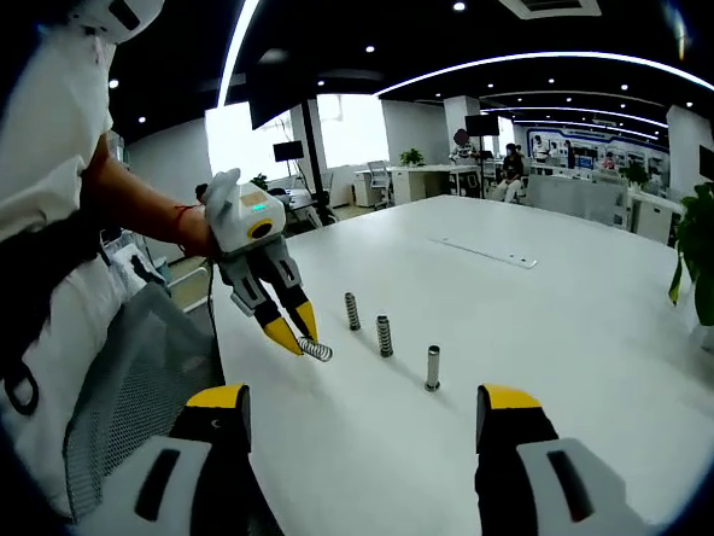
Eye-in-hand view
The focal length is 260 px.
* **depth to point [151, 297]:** 0.30 metres
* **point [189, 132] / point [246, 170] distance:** 1.40 metres
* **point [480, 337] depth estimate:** 0.31 metres
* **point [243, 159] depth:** 3.97 metres
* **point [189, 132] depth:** 3.33 metres
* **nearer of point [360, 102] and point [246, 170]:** point [246, 170]
